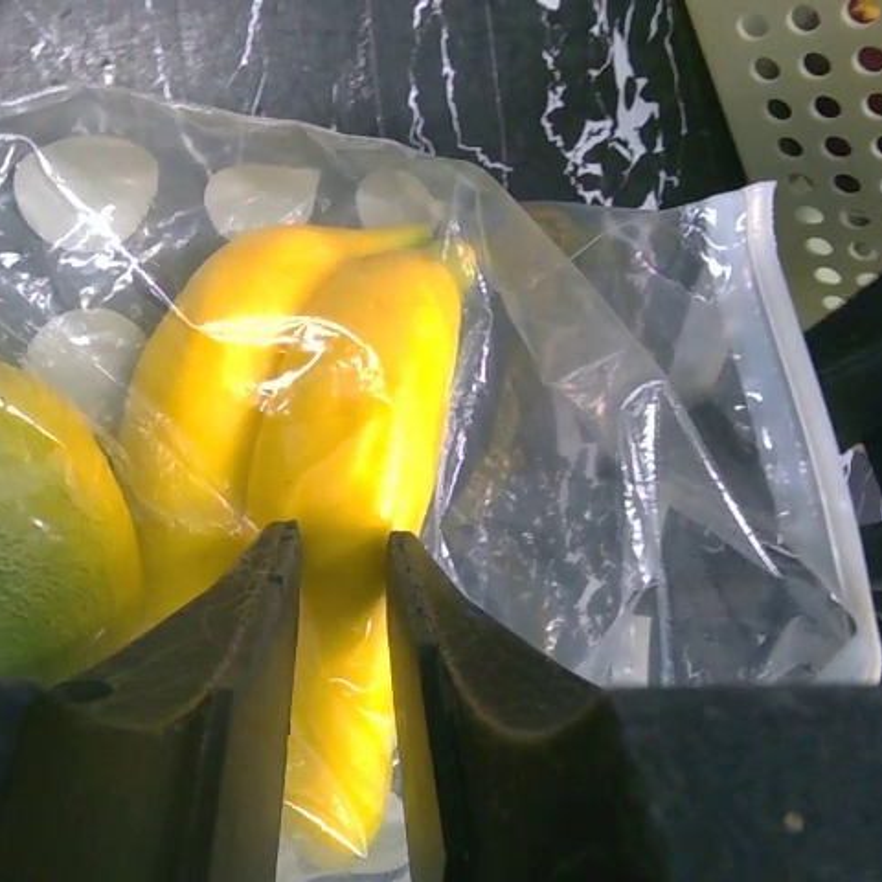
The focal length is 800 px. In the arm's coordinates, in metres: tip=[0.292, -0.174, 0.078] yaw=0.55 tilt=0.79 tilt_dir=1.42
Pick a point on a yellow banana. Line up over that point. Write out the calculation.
Yellow banana: at (346, 451)
Where the gripper would land: (338, 543)
Error right in the image ≈ 0.000 m
Error up in the image ≈ 0.019 m
Image right, in the arm's axes = (cos(yaw), sin(yaw)) = (cos(0.55), sin(0.55)) = (0.853, 0.523)
Image up, in the arm's axes = (-sin(yaw), cos(yaw)) = (-0.523, 0.853)
Move = error right × image right + error up × image up = 0.000 × (0.853, 0.523) + 0.019 × (-0.523, 0.853) = (-0.010, 0.016) m
Target = tip + move = (0.292, -0.174) + (-0.010, 0.016) = (0.282, -0.158) m
Distance to move = √((-0.010)² + 0.016²) = 0.019 m
Lined up to begin with (within 0.02 m)? 0.019 < 0.02, so yes
